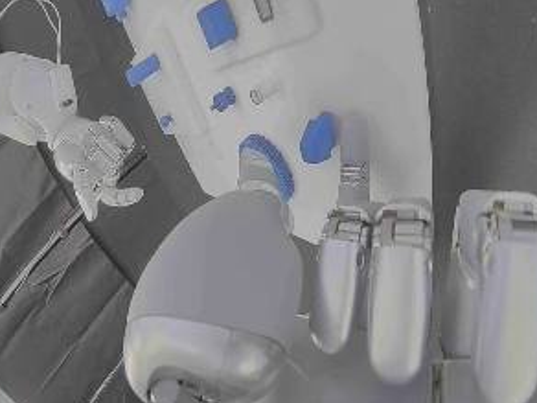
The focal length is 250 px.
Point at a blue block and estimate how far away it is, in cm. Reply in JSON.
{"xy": [216, 19], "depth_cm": 13.7}
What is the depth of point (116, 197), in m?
0.312
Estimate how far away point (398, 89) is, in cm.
11.3
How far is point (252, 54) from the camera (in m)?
0.152
